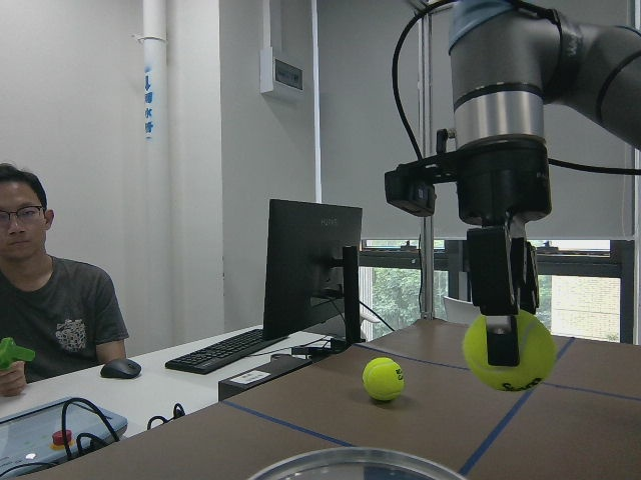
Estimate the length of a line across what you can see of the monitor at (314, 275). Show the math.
True size ≈ 31.4 cm
Edges: (312, 325), (318, 204)
Apparent size = √((318 - 312)² + (325 - 204)²) = 121 px
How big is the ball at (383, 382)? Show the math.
True size ≈ 6.7 cm
Edges: (383, 357), (383, 400)
Apparent size = 400 - 357 = 43 px
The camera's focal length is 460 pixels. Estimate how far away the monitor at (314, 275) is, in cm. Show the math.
Distance from the camera = focal length × true size / apparent size = 460 × 31.4 / 121 = 119.4 cm
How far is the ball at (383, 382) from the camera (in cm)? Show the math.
Distance from the camera = focal length × true size / apparent size = 460 × 6.7 / 43 = 71.7 cm
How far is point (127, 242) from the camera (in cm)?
255.6
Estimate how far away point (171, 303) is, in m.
2.594
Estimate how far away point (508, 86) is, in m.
0.376
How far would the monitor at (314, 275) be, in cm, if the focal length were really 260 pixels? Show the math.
Distance from the camera = focal length × true size / apparent size = 260 × 31.4 / 121 = 67.5 cm
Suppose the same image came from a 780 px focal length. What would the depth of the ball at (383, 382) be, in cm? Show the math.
Distance from the camera = focal length × true size / apparent size = 780 × 6.7 / 43 = 121.5 cm
